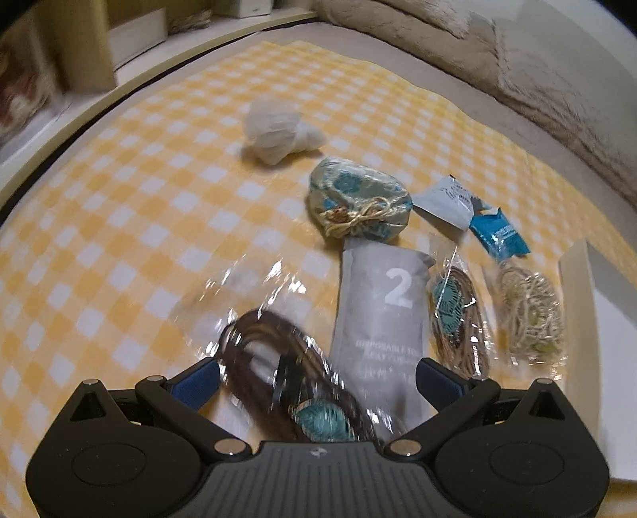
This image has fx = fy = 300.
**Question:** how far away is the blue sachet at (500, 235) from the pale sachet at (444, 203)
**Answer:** 3.1 inches

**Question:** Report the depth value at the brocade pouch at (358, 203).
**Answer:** 8.3 inches

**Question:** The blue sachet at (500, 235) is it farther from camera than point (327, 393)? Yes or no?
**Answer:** yes

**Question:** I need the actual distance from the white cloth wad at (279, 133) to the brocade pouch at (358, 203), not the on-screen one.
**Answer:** 3.9 inches

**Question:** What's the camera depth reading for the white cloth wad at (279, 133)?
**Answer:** 9.1 inches

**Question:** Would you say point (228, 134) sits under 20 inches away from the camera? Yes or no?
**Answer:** yes

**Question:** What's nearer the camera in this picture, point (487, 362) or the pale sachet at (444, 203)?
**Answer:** point (487, 362)

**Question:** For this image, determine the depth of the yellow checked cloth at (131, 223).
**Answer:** 7.8 inches

